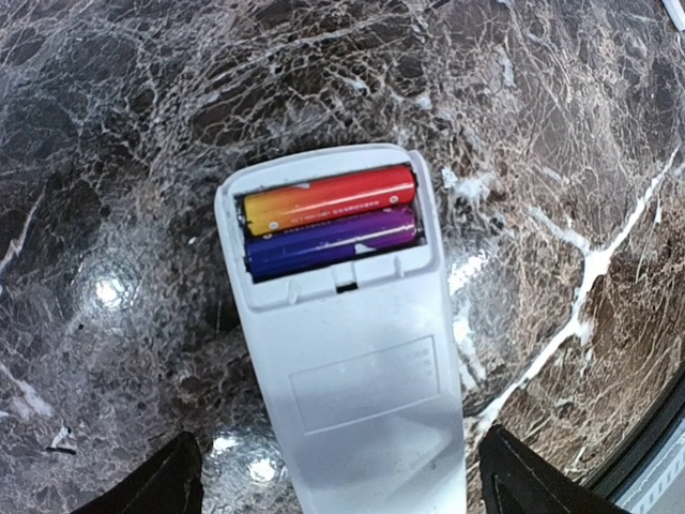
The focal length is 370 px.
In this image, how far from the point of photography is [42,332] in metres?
0.09

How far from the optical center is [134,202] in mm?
91

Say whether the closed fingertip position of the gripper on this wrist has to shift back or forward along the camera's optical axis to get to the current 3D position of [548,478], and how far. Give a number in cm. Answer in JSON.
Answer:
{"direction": "back", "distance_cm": 3.3}

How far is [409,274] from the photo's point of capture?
8.9cm

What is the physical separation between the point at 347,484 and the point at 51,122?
0.453 feet

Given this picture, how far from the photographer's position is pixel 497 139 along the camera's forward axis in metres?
0.11

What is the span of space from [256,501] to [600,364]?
15.1 centimetres

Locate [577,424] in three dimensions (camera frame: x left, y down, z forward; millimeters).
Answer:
(-111, 75, 129)

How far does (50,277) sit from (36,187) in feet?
0.09

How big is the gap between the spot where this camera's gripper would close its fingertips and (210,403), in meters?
0.04

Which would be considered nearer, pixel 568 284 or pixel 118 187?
pixel 118 187

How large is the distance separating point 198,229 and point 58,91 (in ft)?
0.22

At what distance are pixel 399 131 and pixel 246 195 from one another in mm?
49

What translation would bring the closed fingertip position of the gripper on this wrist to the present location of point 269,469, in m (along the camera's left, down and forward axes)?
(0.024, 0.015, 0.013)

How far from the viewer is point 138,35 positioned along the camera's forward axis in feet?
0.28

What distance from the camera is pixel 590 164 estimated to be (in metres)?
0.12

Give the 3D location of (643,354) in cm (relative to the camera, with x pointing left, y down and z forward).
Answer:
(-15.7, 4.9, 13.4)

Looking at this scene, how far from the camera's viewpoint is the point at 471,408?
0.12 metres

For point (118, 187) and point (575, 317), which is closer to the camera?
point (118, 187)

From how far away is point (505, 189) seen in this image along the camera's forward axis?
0.361 ft

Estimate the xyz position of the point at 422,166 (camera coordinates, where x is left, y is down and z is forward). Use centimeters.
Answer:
(-2.3, -2.4, 9.1)

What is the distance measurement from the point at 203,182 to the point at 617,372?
18.8 centimetres

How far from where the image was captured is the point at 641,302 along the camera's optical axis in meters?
0.13

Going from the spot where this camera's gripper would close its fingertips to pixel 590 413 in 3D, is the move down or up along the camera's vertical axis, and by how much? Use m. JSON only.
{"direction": "down", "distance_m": 0.018}
